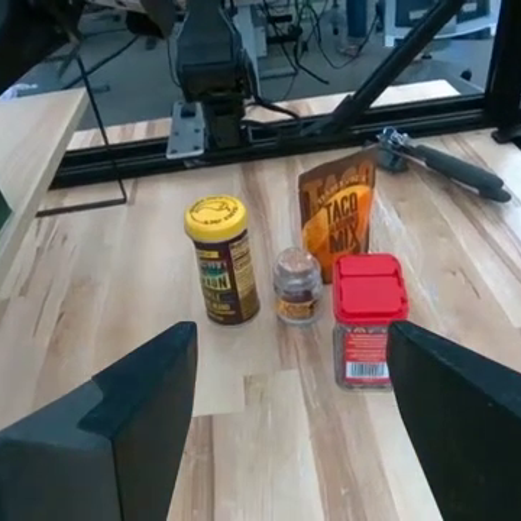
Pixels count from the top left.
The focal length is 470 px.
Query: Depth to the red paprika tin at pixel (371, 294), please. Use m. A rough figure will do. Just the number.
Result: 0.31
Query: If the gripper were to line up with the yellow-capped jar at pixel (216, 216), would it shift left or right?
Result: left
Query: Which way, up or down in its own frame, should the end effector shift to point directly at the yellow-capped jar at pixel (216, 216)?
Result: down
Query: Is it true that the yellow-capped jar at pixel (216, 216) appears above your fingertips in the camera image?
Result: yes
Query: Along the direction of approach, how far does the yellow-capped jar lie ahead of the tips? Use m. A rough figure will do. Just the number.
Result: 0.25
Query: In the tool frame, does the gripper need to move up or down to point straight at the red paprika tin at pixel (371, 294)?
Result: down
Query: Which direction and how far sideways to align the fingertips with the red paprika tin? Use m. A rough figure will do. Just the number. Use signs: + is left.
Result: -0.07
